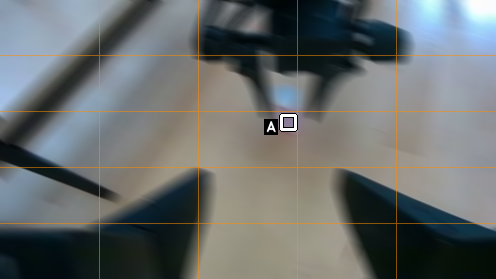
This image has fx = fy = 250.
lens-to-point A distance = 29.6 cm
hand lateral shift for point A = 3.4 cm to the right
